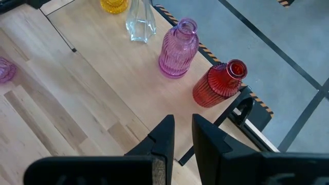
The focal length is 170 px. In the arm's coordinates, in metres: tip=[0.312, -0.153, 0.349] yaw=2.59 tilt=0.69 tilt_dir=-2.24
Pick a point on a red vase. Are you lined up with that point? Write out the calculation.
Red vase: pixel (218, 84)
Going straight down, the gripper lands at: (158, 141)
Gap right in the picture ≈ 0.077 m
Gap up in the picture ≈ 0.075 m
Picture right, in the arm's axes = (cos(yaw), sin(yaw)) = (cos(2.59), sin(2.59)) = (-0.852, 0.524)
Picture up, in the arm's axes = (-sin(yaw), cos(yaw)) = (-0.524, -0.852)
Move = gap right × picture right + gap up × picture up = 0.077 × (-0.852, 0.524) + 0.075 × (-0.524, -0.852) = (-0.105, -0.024) m
New position = tip + move = (0.312, -0.153) + (-0.105, -0.024) = (0.207, -0.177) m
Length of the move = √((-0.105)² + (-0.024)²) = 0.108 m
Lined up (within 0.02 m)? 0.108 ≥ 0.02, so no
